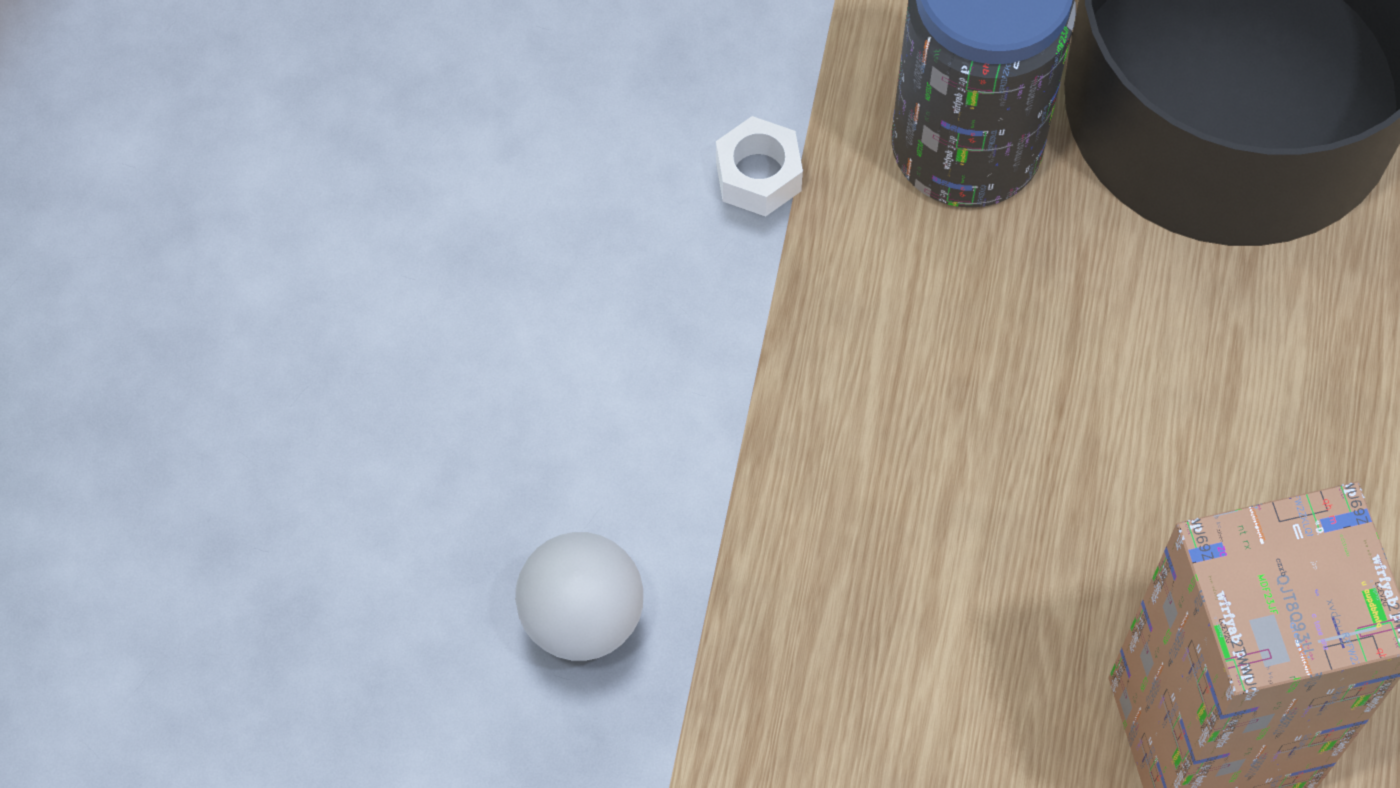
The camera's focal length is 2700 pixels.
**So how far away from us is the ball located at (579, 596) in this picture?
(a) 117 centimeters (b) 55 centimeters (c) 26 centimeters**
(a) 117 centimeters

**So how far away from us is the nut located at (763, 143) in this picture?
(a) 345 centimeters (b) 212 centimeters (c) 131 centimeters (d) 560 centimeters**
(c) 131 centimeters

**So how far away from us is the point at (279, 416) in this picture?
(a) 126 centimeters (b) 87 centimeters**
(a) 126 centimeters

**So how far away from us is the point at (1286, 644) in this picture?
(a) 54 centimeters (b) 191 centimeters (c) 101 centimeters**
(c) 101 centimeters

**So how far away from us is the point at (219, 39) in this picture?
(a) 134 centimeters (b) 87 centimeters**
(a) 134 centimeters

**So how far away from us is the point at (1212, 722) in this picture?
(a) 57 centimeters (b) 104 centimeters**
(b) 104 centimeters

